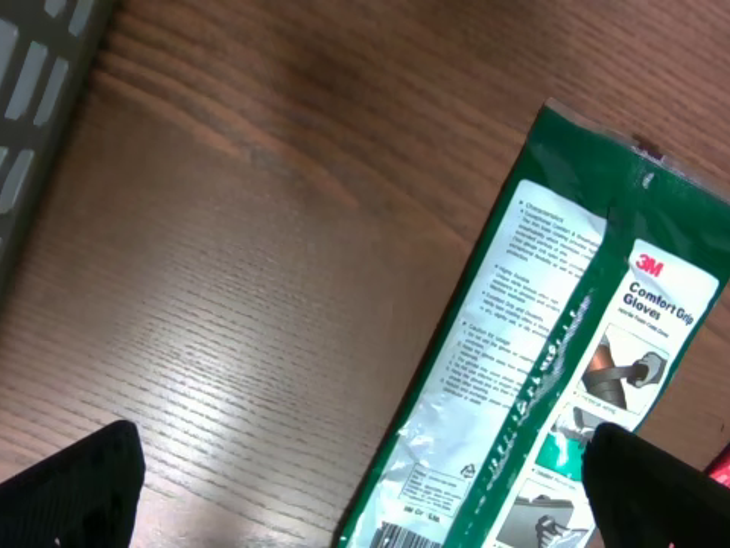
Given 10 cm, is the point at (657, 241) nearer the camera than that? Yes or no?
No
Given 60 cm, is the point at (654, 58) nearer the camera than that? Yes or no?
Yes
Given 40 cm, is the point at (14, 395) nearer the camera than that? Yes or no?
Yes
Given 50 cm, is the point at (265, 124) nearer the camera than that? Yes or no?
Yes
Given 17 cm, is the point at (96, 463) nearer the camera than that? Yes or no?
Yes
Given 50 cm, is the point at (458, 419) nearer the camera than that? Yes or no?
Yes
